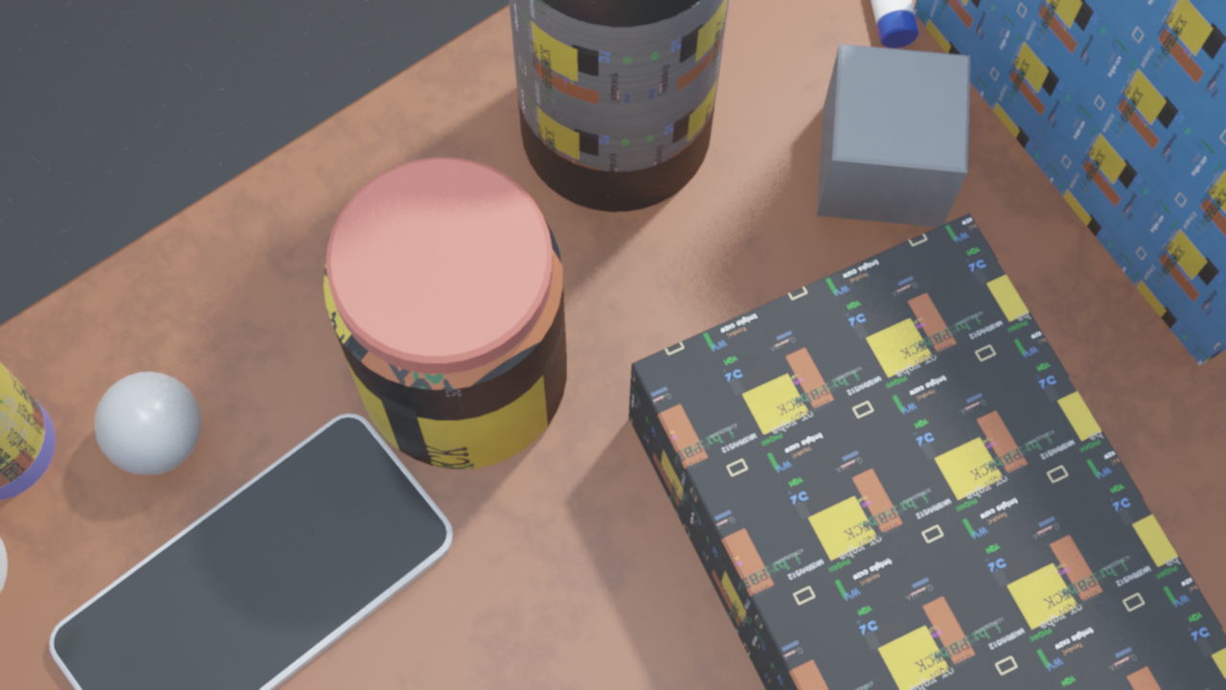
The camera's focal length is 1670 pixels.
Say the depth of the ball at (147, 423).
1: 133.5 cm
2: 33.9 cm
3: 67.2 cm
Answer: 3: 67.2 cm
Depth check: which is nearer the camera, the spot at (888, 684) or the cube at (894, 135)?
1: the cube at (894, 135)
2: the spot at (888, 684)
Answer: 2: the spot at (888, 684)
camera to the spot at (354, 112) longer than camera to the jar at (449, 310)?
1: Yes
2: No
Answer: 1: Yes
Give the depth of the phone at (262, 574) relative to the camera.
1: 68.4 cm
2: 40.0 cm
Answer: 1: 68.4 cm
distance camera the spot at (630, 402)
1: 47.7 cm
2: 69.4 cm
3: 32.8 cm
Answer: 2: 69.4 cm
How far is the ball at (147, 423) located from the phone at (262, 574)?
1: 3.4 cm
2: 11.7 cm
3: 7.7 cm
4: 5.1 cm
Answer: 3: 7.7 cm
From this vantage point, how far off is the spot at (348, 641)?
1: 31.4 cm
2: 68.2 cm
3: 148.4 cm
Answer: 2: 68.2 cm
